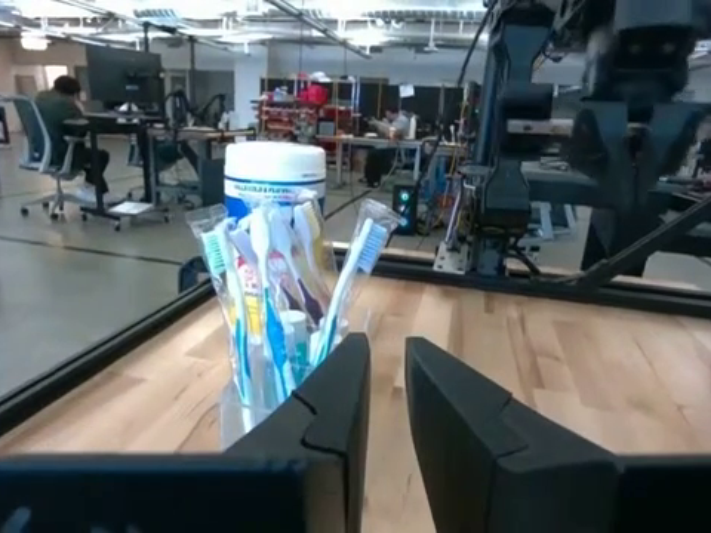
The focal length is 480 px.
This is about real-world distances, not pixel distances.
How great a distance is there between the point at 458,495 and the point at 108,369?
460 millimetres

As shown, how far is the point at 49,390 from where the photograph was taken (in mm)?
396

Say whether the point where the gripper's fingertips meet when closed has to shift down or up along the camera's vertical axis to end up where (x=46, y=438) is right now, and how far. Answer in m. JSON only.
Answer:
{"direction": "down", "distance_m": 0.111}

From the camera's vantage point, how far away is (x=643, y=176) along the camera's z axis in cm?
32.6

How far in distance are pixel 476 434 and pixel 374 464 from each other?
0.322m

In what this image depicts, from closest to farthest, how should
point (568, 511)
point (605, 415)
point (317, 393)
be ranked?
point (568, 511) < point (317, 393) < point (605, 415)

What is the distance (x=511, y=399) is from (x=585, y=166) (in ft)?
1.084

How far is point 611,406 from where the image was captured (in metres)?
0.466

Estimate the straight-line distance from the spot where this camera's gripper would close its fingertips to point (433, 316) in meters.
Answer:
0.544

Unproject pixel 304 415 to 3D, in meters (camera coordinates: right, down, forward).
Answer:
(-0.007, 0.021, 0.068)

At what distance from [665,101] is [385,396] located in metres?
0.323

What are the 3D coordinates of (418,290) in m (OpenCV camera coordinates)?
(0.094, 0.037, 0.724)

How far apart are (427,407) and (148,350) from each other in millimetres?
471

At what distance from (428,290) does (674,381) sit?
32.4 centimetres

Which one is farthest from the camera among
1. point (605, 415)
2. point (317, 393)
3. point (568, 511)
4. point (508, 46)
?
point (508, 46)

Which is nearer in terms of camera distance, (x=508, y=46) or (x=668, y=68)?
(x=668, y=68)

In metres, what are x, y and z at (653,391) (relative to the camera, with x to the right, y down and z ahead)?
(0.307, 0.129, 0.496)

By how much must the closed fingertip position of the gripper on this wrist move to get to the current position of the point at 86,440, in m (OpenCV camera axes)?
(-0.213, 0.113, 0.248)

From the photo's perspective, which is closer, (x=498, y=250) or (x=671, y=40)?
(x=671, y=40)

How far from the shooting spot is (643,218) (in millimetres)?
1056

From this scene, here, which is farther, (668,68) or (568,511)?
(668,68)

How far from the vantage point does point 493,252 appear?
74.9cm

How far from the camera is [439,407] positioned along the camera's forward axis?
0.079m

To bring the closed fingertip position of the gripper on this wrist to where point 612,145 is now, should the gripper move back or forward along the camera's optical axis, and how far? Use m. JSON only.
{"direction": "forward", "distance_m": 0.223}

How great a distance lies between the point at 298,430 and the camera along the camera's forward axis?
0.208ft

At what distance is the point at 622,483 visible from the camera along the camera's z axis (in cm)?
3.7

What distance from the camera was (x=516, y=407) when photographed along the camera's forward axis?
0.234 ft
